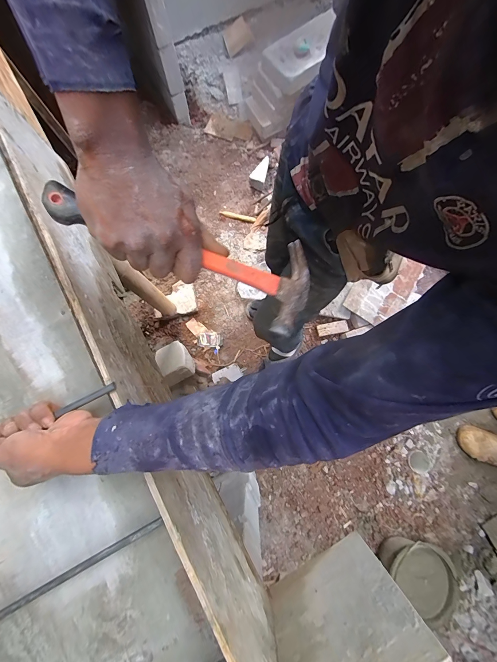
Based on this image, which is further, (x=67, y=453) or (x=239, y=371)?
(x=239, y=371)

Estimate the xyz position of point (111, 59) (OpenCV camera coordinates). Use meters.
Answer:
(-0.098, -0.195, 0.197)

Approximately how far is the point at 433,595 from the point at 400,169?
128.2 cm

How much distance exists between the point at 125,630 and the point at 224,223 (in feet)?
4.50

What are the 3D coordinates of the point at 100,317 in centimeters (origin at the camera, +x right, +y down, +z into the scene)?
(-22.0, -2.0, 40.9)

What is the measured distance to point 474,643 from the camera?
0.96 m

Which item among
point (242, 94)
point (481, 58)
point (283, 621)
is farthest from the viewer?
point (242, 94)

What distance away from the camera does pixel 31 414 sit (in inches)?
12.48

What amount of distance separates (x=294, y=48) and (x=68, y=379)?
1.50 meters

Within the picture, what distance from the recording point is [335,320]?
4.059ft

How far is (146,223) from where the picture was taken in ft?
0.77

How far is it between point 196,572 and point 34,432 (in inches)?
9.00

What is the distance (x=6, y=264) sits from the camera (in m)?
0.41

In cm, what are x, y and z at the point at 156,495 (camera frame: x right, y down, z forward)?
(-10.4, 18.5, 30.8)

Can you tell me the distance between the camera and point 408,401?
0.20 metres

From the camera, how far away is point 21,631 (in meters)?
0.31

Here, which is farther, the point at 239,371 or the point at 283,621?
the point at 239,371

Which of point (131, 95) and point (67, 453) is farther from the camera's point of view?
point (67, 453)

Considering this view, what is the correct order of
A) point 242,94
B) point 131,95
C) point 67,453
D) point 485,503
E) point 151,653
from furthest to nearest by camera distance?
point 242,94 > point 485,503 > point 151,653 > point 67,453 > point 131,95

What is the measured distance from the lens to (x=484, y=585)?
0.99 metres

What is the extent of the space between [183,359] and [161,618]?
86.2 cm

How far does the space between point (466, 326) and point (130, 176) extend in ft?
0.91

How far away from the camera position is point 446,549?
1.08 meters
